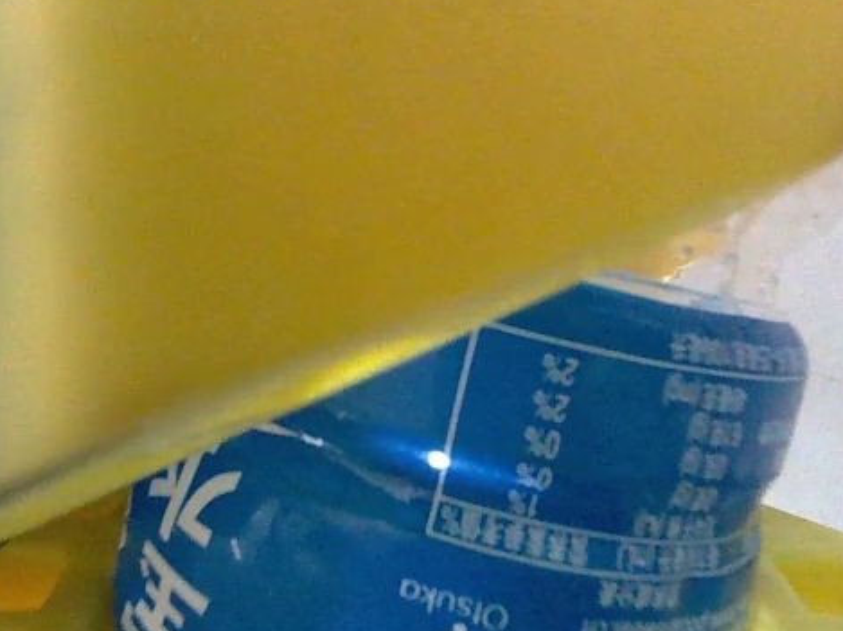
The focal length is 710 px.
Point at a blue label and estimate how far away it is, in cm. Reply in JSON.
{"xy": [516, 515], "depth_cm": 5.1}
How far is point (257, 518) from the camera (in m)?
0.054
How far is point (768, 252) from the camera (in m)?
0.185
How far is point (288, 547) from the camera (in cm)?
5.3
